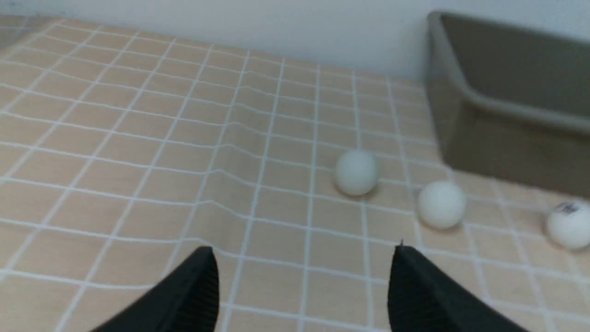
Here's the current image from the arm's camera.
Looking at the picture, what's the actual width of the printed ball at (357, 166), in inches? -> 1.5 inches.
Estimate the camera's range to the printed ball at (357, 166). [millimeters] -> 352 millimeters.
